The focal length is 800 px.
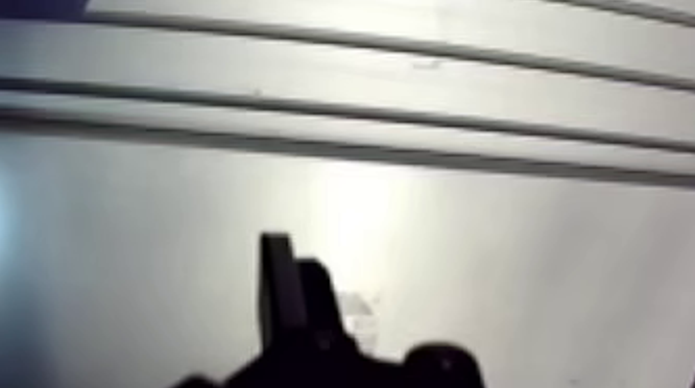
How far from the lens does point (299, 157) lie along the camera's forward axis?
1.789ft

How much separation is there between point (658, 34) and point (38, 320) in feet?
1.686

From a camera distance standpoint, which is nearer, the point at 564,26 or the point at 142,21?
the point at 142,21

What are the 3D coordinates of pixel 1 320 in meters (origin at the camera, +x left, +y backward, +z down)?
(0.259, -0.560, 0.098)

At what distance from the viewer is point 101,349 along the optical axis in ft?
1.926

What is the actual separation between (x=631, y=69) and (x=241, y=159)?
29.8cm

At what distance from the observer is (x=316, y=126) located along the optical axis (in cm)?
54.9

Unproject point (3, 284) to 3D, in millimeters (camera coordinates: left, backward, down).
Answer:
(251, -548, 69)

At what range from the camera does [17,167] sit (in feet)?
1.682

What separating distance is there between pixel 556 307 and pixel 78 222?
1.249 feet

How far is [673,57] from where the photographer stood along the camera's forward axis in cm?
57.3

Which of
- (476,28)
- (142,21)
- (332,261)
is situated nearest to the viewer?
(142,21)

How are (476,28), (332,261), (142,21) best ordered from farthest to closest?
(332,261), (476,28), (142,21)

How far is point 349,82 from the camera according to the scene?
539 mm

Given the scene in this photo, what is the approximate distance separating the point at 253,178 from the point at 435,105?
0.136 m

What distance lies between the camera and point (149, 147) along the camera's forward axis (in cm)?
52.4

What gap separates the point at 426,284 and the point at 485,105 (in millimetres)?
143

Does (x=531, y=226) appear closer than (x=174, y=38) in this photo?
No

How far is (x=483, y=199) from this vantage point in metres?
0.583

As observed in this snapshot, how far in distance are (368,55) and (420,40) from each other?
0.126ft

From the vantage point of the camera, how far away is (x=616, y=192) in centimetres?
59.9

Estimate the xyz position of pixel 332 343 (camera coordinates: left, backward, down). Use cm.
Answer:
(0.2, -12.4, 2.3)

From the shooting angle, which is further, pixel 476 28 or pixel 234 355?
pixel 234 355
